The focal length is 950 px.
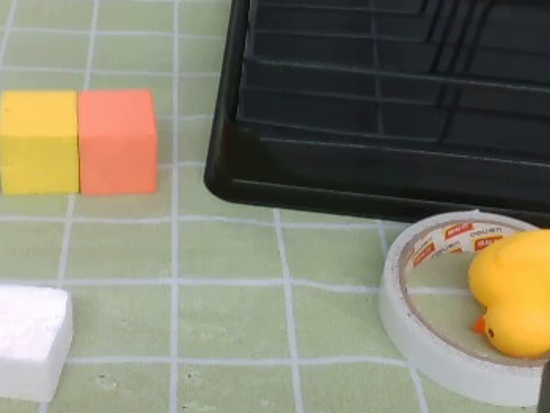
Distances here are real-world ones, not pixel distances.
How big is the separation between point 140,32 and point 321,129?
0.607ft

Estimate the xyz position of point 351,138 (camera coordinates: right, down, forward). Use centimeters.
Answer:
(3.7, -3.3, 46.4)

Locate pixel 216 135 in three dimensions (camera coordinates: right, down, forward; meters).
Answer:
(-0.030, -0.037, 0.488)

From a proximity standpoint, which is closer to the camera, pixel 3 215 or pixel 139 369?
pixel 139 369

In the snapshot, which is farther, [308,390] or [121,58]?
[121,58]

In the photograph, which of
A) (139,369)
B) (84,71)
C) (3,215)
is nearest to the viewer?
(139,369)

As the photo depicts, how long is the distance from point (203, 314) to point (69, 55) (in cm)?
22.4

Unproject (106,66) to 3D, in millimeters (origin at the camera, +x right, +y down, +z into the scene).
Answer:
(-100, -83, 558)

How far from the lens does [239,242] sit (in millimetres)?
450

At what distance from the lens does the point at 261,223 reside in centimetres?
46.3

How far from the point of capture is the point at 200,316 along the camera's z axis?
0.413 meters

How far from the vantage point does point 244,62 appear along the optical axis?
1.442ft

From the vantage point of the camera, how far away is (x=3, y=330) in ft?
1.187

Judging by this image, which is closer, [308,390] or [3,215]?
[308,390]

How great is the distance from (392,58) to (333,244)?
0.158 m

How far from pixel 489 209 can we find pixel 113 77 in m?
0.229

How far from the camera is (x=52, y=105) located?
0.456 m

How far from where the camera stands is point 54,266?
0.428 metres

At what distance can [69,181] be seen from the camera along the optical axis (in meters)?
0.460

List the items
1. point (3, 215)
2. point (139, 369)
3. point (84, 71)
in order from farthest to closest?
point (84, 71) → point (3, 215) → point (139, 369)

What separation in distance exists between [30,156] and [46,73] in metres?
0.117

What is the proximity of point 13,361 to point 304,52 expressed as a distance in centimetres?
27.6

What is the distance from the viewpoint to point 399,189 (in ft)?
1.521
